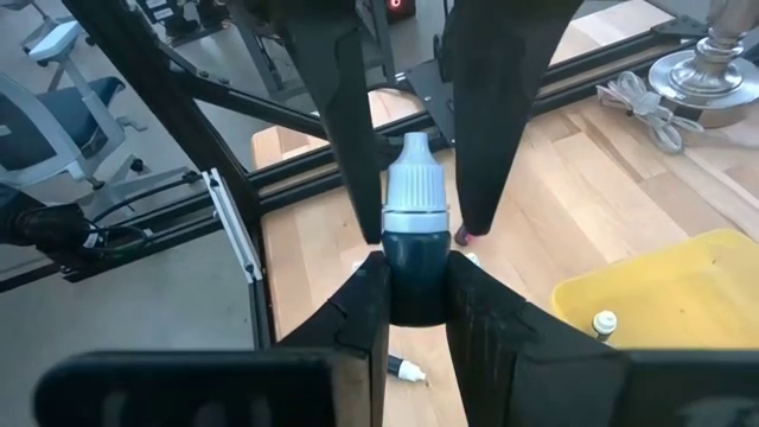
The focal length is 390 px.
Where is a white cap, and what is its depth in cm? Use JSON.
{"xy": [415, 202], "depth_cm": 9.3}
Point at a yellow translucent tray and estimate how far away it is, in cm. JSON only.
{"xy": [678, 292], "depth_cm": 38.7}
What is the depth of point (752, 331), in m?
0.356
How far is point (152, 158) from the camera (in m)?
1.840
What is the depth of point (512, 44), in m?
0.093
